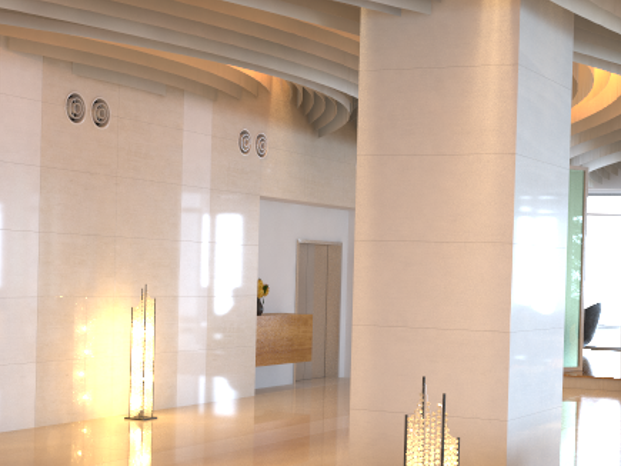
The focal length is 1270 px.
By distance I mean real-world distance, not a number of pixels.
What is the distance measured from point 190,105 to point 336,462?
5827 millimetres

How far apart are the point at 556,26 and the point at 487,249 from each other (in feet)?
6.24

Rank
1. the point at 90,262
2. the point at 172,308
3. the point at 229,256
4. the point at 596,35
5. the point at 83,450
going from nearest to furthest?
the point at 596,35 < the point at 83,450 < the point at 90,262 < the point at 172,308 < the point at 229,256

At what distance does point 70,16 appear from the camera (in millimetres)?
10078

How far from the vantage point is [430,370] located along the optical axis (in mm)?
9061

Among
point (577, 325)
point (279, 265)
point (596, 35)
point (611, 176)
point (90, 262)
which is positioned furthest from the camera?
point (611, 176)

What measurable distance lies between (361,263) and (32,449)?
3838mm

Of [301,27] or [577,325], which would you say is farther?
[577,325]

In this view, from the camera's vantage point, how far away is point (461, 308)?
29.4 ft

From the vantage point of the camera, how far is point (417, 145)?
919 cm

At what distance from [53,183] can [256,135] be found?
13.0 ft

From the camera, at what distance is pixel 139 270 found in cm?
1439

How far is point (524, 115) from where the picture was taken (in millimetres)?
8966

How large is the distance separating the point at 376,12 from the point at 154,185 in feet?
19.0

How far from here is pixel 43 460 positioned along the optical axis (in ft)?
35.1

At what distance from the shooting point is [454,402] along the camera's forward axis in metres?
8.96

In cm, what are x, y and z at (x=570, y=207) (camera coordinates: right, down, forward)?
(402, -39, 1940)

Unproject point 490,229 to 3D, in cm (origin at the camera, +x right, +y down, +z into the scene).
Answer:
(127, -3, 889)

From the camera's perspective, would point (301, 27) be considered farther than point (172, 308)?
No

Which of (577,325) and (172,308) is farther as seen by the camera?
(577,325)

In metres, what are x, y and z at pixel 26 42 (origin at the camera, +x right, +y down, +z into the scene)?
(-2.72, -1.83, 12.69)

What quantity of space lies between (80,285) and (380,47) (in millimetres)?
5409

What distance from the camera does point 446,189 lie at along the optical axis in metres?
9.07
